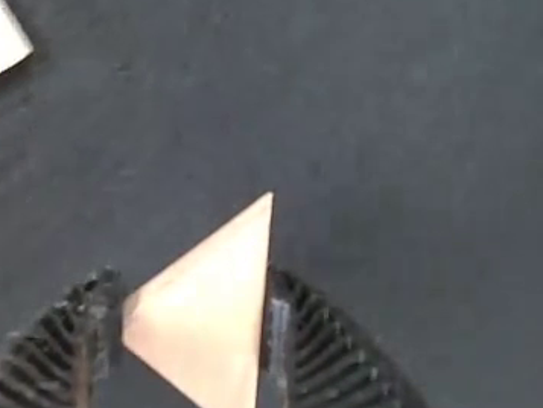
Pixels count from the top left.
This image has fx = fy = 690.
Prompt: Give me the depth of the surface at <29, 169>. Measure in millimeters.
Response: 171

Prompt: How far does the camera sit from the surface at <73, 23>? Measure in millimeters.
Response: 162

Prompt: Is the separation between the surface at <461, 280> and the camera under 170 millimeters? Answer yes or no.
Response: no

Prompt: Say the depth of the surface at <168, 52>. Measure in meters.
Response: 0.169

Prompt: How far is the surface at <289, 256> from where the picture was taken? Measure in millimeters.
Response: 198

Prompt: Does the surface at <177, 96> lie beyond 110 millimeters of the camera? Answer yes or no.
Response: yes

